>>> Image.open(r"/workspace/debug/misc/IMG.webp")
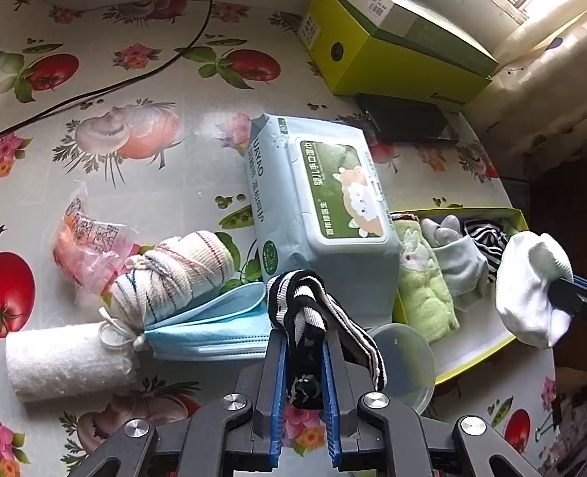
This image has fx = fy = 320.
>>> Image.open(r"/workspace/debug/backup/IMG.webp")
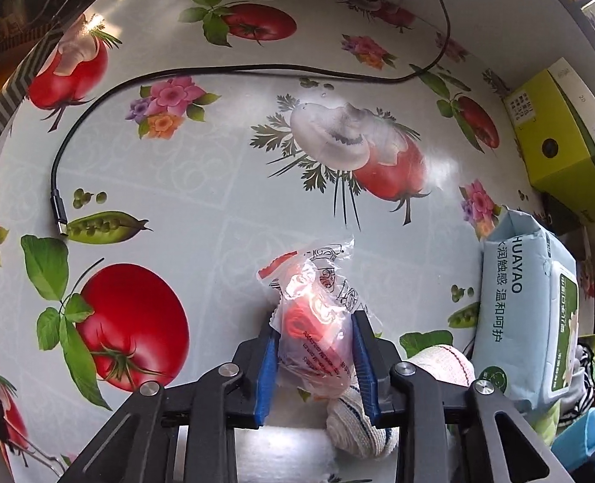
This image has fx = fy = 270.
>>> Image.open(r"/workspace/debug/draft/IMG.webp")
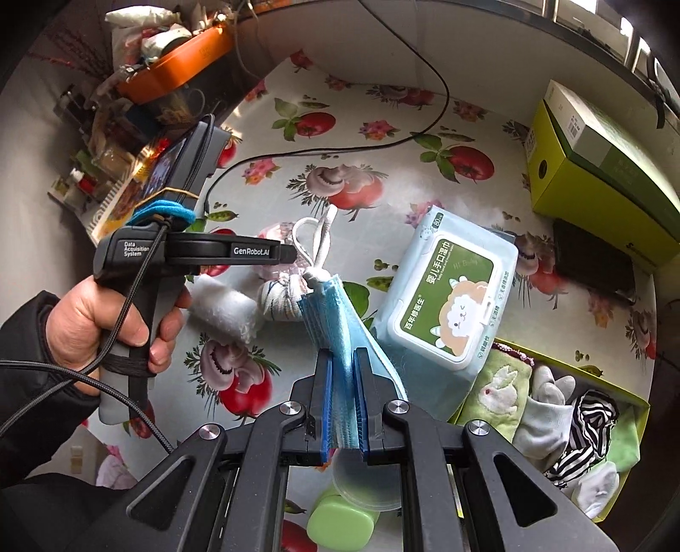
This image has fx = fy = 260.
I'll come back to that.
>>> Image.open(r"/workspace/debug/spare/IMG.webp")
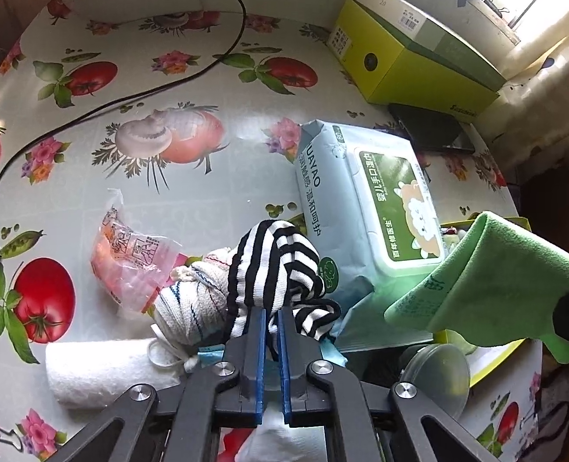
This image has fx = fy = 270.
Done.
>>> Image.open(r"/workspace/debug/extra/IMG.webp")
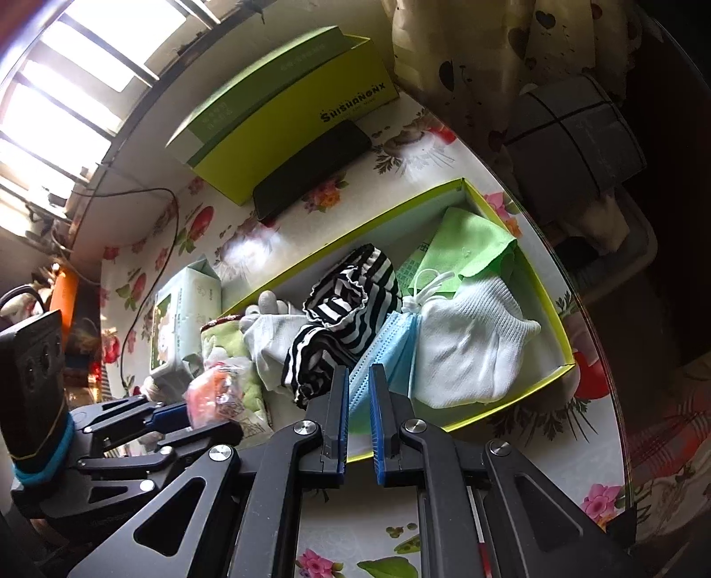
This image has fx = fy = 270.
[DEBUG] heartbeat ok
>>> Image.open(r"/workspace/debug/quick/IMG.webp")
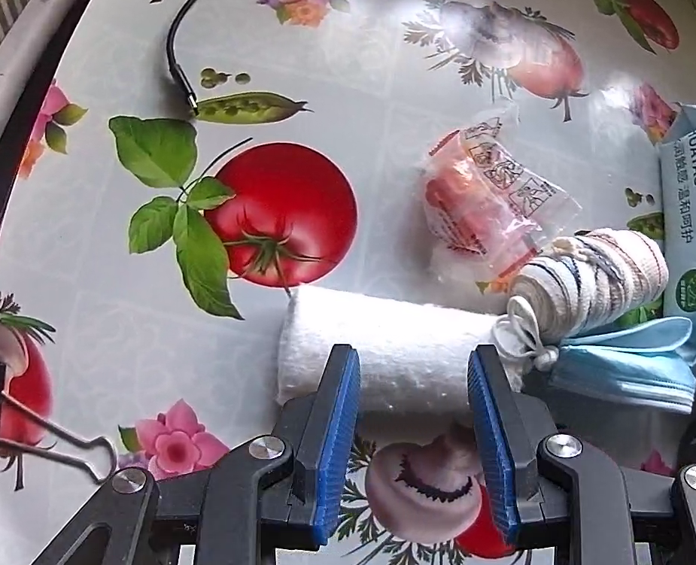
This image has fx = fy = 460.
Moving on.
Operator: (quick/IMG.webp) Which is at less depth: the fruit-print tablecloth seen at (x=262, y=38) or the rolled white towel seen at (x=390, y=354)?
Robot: the rolled white towel
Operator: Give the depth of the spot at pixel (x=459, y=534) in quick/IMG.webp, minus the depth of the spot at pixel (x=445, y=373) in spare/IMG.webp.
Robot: 1.8 in
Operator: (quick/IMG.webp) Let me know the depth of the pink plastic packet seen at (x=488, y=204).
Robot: roughly 7.3 in
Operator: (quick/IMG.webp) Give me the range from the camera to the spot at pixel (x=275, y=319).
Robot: roughly 7.8 in
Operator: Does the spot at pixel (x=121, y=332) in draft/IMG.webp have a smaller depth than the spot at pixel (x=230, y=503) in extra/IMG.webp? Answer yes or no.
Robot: no
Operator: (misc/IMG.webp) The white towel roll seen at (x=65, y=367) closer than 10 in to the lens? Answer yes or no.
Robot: yes
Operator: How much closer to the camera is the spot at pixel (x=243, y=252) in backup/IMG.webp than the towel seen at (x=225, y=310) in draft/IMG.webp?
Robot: 4.5 in
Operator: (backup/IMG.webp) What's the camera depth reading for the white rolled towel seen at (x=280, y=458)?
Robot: roughly 3.7 in
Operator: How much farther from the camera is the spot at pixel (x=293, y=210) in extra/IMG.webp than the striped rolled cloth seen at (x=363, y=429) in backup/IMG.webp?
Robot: 8.1 in
